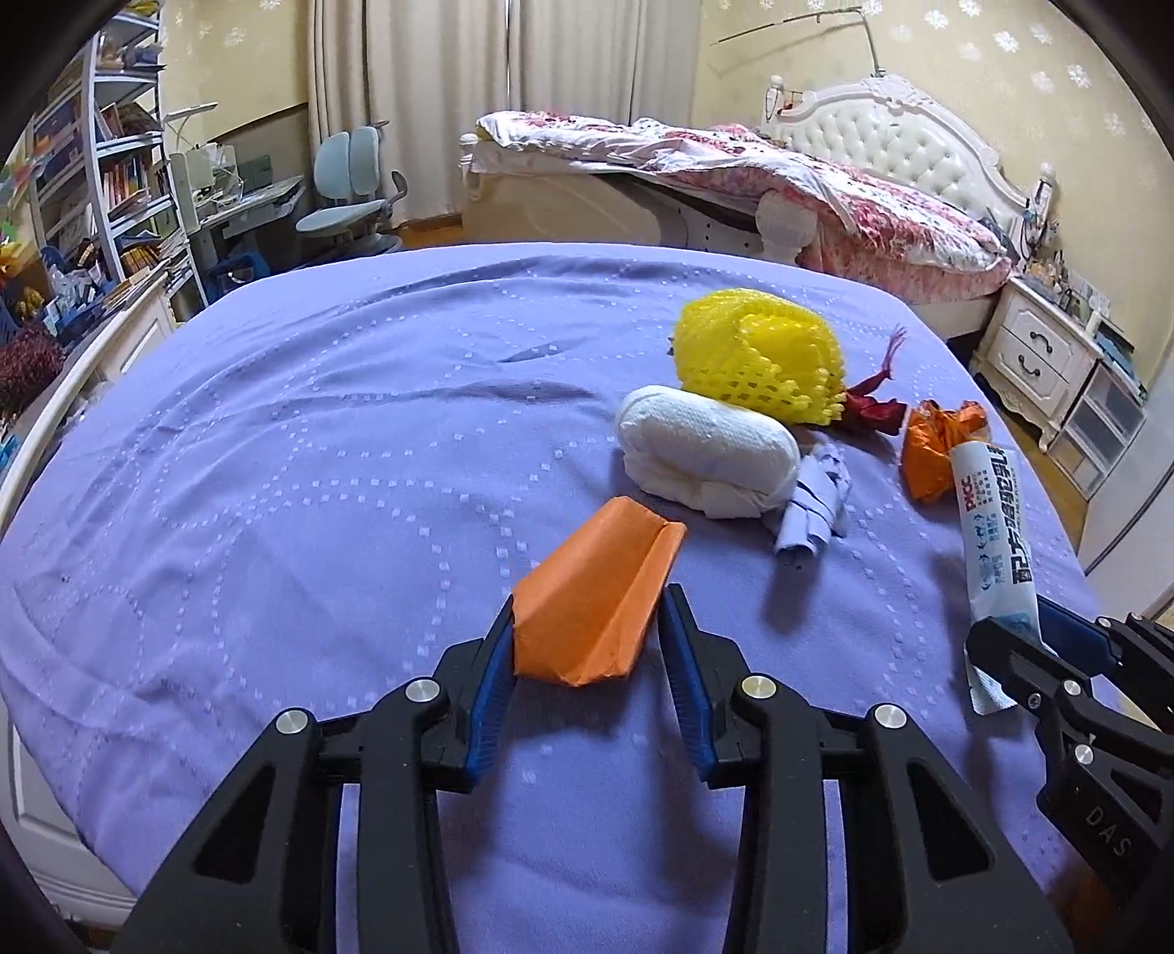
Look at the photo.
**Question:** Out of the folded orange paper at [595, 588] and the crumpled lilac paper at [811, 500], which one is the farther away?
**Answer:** crumpled lilac paper

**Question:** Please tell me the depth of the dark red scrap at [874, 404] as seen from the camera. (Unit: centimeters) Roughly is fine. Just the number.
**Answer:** 19

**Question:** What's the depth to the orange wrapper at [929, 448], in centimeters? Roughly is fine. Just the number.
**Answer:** 16

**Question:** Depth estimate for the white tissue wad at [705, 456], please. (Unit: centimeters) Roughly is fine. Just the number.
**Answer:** 14

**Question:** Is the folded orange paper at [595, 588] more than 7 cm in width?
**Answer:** No

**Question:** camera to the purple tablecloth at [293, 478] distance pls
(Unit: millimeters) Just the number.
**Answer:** 168

